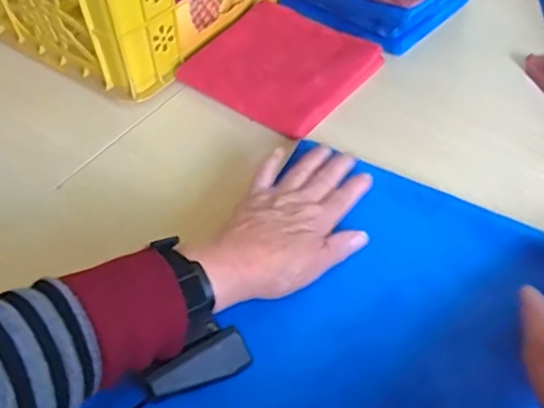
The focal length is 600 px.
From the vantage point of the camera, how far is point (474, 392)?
1.379 ft

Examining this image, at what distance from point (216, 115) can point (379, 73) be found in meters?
0.192

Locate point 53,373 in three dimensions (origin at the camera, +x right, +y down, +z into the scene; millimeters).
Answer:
(-115, 89, 325)

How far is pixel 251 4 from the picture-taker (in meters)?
0.741

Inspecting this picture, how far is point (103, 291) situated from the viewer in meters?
0.367

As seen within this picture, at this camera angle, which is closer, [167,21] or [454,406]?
[454,406]

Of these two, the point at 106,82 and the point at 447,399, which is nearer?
the point at 447,399

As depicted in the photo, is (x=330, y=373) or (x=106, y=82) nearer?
(x=330, y=373)

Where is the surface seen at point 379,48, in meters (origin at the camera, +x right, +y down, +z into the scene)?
(0.119, -0.172, 0.659)

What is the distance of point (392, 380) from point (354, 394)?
3.0 cm

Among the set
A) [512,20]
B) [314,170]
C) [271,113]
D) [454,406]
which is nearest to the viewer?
[454,406]

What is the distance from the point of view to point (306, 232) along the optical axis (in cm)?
44.9

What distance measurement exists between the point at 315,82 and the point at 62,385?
40.0cm

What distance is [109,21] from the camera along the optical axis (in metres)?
0.585

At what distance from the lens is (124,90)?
63.6 cm

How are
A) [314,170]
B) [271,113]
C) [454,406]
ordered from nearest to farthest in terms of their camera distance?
[454,406], [314,170], [271,113]

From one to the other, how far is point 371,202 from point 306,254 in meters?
0.096

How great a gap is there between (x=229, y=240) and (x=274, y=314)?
0.211 ft

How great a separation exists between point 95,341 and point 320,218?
198 mm

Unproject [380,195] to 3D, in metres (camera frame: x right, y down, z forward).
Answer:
(0.093, -0.007, 0.511)

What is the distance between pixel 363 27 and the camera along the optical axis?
0.682 m

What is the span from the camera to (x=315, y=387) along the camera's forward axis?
0.424m

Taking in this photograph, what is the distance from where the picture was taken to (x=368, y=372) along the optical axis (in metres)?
0.436
